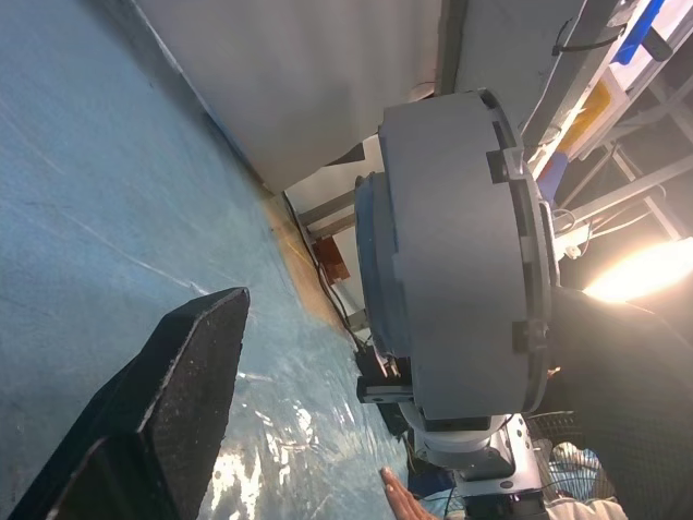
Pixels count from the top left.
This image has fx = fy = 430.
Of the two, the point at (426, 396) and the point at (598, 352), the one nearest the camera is the point at (598, 352).
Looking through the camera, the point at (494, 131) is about 0.104 m away.
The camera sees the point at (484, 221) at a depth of 0.092 m.
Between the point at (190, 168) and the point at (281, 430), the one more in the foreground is the point at (281, 430).
